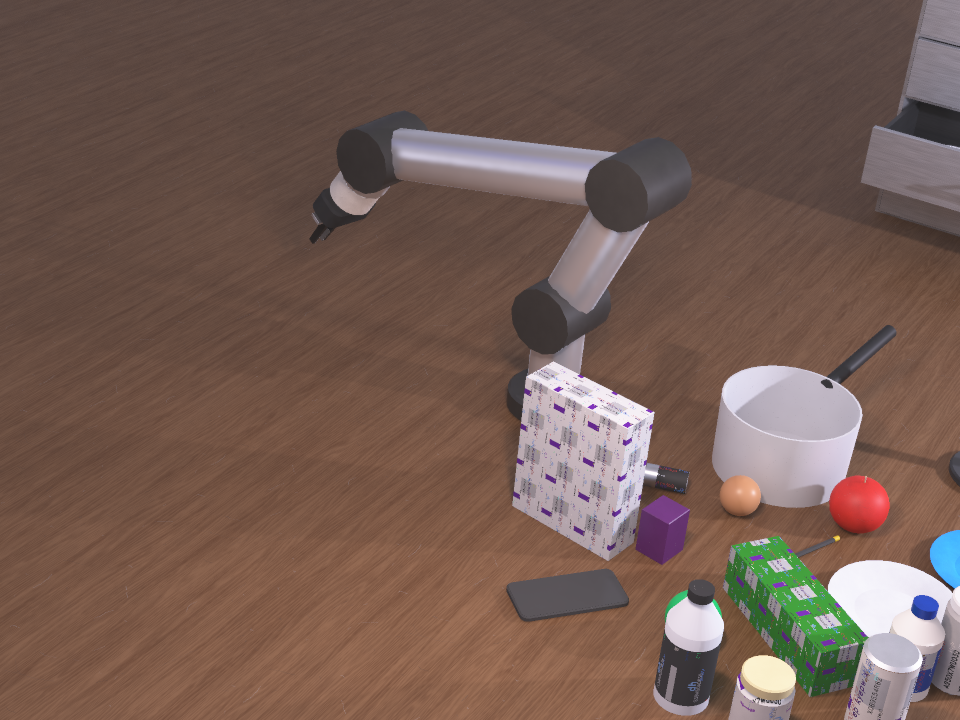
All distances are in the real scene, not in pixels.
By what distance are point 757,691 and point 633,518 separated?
38.1 centimetres

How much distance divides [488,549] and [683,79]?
187.1 cm

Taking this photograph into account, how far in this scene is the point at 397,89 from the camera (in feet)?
11.246

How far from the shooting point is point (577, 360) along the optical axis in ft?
7.506

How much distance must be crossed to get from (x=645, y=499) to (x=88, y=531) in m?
0.762

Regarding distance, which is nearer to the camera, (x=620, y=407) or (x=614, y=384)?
(x=620, y=407)

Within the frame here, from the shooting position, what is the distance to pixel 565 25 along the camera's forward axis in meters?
3.883

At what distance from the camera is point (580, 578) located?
2.000 metres

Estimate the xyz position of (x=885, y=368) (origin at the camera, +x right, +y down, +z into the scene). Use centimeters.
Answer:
(66.7, 1.4, 253.8)

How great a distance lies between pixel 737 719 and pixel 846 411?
641 millimetres

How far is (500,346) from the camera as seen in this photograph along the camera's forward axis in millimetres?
2505

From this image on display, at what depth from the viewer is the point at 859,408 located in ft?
7.239

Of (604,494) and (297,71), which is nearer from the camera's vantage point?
(604,494)

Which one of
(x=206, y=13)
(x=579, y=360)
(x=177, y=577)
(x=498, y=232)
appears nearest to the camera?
(x=177, y=577)

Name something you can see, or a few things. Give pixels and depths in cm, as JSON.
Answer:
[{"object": "box", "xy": [794, 614], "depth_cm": 187.2}, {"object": "bottle", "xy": [689, 652], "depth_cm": 176.1}]

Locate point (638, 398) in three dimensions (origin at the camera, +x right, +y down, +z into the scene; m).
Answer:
(0.247, 0.060, 2.401)

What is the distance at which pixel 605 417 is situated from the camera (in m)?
1.957

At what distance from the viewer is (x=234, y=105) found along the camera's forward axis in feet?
10.759
